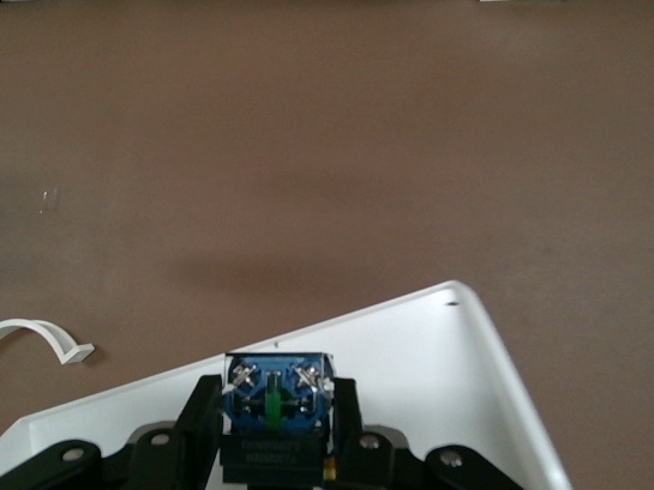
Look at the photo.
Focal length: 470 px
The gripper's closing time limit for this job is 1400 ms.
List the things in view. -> Black gripper, clear and blue component, white tray, curved white piece, brown surface
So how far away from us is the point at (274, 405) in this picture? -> Around 5.5 inches.
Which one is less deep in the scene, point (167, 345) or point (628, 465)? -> I'd say point (628, 465).
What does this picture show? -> A black gripper holds a clear and blue component with metal contacts over a white tray on a brown surface, with a curved white piece off to the left.
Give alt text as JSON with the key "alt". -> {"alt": "Robot gripper holding a clear and blue component above a white tray on a brown surface"}
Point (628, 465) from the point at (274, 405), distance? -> I'd say 14.8 inches.
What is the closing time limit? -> 1400 ms
